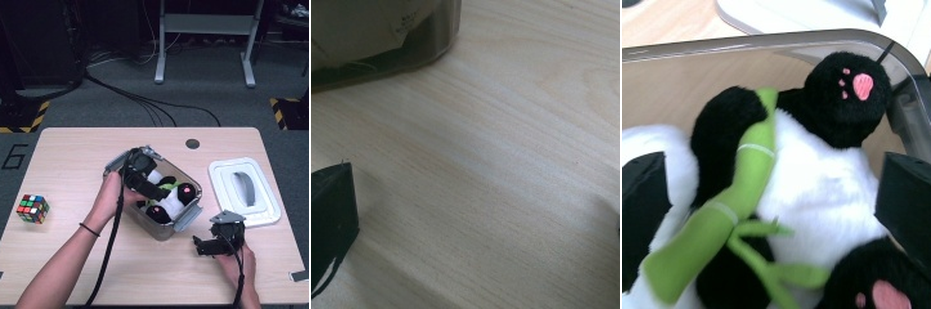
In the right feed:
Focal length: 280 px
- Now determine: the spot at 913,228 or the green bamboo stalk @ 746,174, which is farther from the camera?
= green bamboo stalk @ 746,174
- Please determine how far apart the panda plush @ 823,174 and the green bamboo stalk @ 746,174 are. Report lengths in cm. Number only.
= 4.0
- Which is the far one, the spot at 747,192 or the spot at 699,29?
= spot at 699,29
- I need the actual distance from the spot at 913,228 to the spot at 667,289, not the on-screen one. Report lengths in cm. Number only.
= 8.8
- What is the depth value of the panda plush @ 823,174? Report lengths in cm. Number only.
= 14.7
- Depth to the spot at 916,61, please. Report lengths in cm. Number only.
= 15.5
